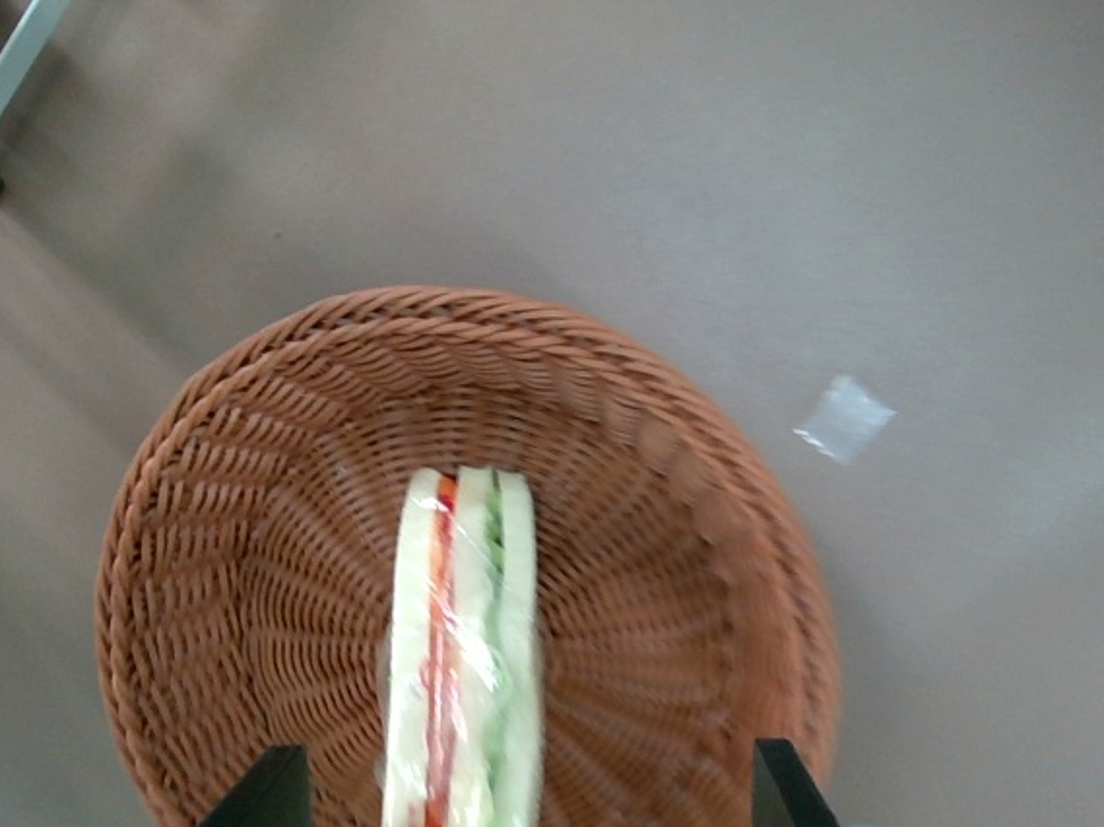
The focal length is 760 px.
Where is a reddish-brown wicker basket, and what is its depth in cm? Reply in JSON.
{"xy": [251, 534], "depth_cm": 34.0}
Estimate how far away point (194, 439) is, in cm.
29.4
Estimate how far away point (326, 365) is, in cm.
29.0
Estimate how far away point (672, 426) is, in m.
0.26
